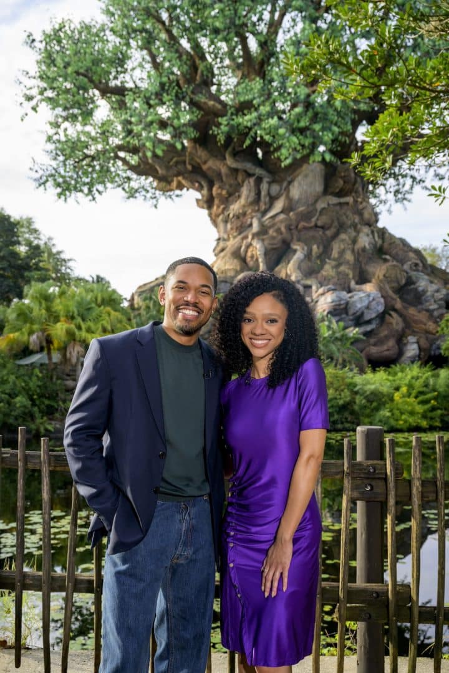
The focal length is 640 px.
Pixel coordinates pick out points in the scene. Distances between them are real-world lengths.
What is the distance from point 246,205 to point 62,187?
6602mm

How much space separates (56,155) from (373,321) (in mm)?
12443

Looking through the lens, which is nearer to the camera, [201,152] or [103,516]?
[103,516]

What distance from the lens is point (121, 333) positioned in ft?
8.92

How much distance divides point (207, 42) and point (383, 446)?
66.4 feet

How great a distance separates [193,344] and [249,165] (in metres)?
20.3

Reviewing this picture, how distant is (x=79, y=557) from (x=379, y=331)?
51.5 feet

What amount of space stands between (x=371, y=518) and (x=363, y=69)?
308 centimetres

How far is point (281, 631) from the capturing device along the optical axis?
2408 millimetres

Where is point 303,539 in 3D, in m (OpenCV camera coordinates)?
(0.31, 0.79, 2.47)

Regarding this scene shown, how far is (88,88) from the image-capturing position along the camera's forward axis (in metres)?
20.6

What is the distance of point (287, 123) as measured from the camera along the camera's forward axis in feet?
62.3

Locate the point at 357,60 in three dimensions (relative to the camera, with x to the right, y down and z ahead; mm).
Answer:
(920, -1911, 4402)

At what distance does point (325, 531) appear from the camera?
7.55 metres

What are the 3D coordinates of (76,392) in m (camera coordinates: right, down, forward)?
(-0.61, 0.23, 2.62)

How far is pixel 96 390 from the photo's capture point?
2498 mm

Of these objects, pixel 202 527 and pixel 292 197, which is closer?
pixel 202 527

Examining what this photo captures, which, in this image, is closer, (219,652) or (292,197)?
(219,652)

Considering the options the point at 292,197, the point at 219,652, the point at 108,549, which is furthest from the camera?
the point at 292,197

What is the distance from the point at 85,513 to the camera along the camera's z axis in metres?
8.57

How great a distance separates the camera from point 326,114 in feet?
62.1

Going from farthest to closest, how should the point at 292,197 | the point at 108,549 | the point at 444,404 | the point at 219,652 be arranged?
the point at 292,197
the point at 444,404
the point at 219,652
the point at 108,549

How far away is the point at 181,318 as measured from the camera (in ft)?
8.79
